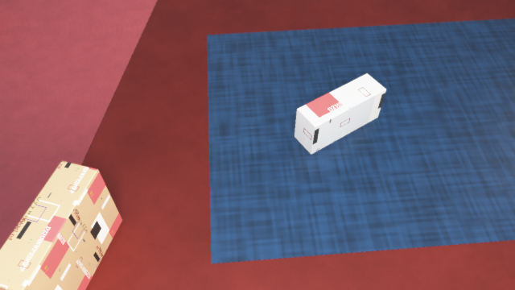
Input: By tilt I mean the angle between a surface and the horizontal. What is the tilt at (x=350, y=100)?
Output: ~0°
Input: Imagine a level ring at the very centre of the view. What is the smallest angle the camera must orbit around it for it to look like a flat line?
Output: ~51°
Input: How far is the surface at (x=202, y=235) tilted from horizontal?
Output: ~0°
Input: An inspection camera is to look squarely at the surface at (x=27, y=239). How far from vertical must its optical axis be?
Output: ~0°
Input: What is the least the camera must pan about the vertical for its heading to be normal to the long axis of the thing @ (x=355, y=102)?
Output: ~34°
